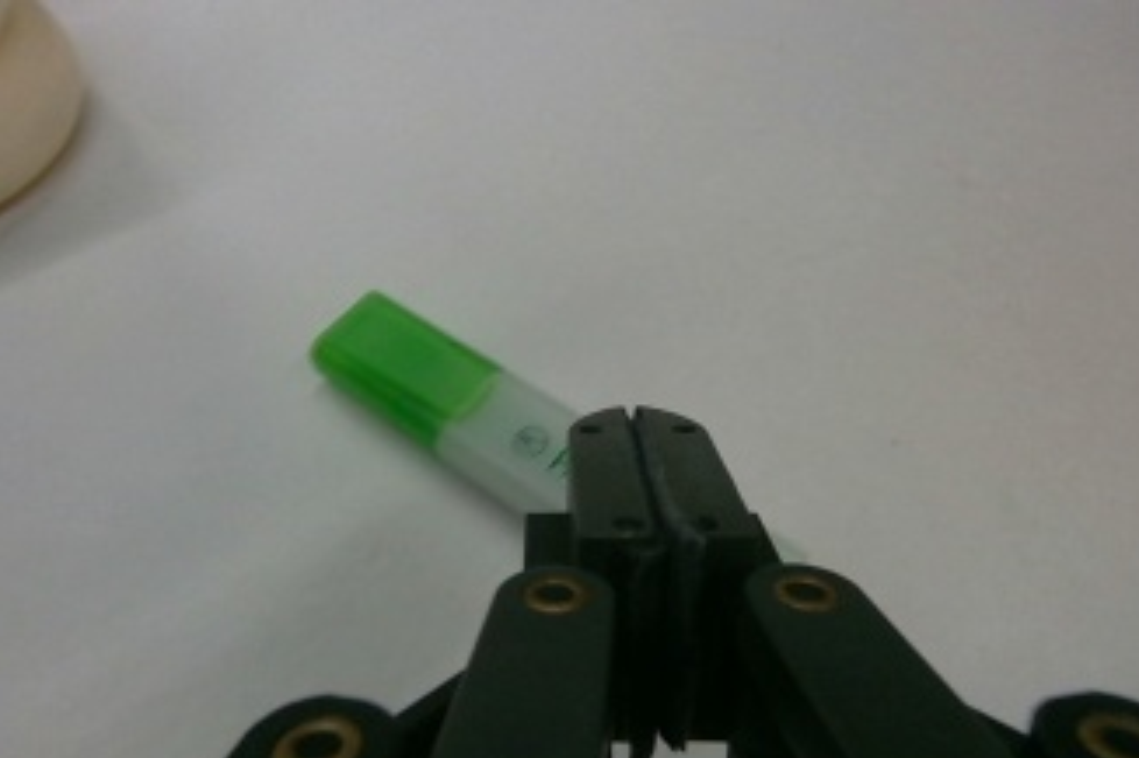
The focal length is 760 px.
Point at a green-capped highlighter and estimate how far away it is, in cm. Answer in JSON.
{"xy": [427, 382], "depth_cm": 16.7}
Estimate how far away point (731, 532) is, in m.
0.080
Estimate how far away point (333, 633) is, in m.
0.152
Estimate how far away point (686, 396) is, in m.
0.182
